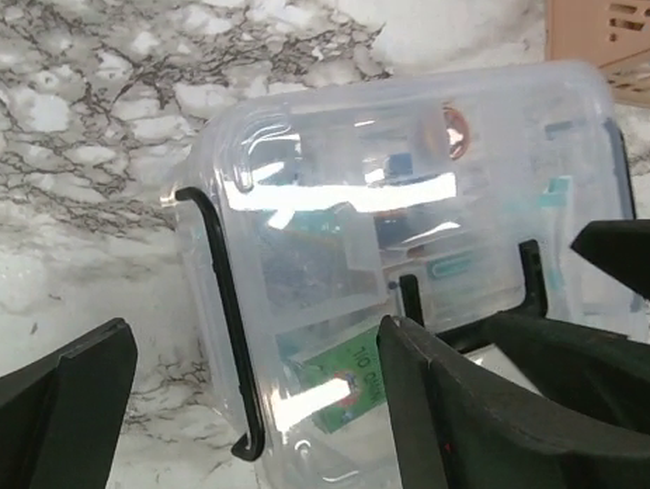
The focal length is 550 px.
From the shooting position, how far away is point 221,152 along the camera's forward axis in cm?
19.8

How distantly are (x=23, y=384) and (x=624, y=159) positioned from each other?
0.294 metres

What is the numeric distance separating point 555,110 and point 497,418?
229 mm

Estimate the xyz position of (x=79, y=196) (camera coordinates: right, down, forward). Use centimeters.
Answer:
(-13.6, -2.7, 29.5)

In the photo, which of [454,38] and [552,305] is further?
[454,38]

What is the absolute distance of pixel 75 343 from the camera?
0.115m

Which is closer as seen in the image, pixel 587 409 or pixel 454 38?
pixel 587 409

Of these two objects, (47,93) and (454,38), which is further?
(454,38)

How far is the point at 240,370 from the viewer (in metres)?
0.201

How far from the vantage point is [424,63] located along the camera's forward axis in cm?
40.1

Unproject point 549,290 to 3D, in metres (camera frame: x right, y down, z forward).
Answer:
(0.113, 0.023, 0.286)

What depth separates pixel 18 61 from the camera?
283mm

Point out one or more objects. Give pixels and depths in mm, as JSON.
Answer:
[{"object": "black side clip", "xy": [233, 323], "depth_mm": 199}]

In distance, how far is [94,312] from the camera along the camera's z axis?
0.297 metres

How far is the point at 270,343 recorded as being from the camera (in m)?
0.207

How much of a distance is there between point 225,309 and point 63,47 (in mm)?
194

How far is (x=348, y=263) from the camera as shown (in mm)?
223
